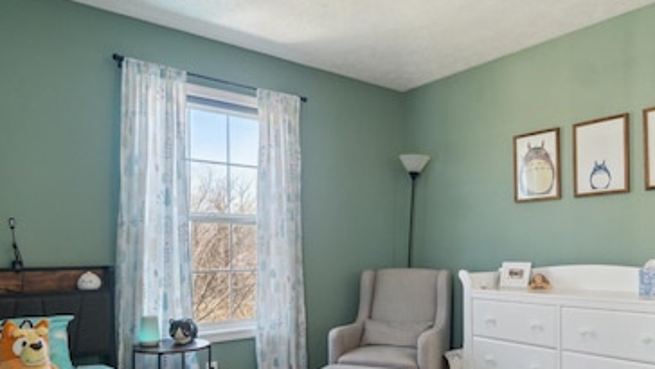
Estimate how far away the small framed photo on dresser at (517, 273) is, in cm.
316.4
